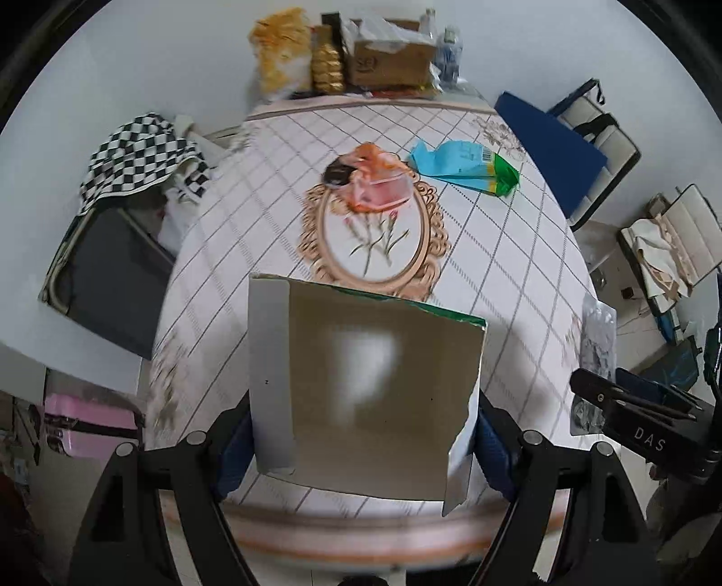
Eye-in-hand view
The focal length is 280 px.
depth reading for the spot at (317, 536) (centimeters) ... 23.2
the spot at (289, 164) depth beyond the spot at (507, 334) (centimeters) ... 15.4
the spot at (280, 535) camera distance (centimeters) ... 23.0
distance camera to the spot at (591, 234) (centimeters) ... 115.6
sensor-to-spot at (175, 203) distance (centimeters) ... 79.6
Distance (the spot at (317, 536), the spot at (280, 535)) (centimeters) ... 4.6
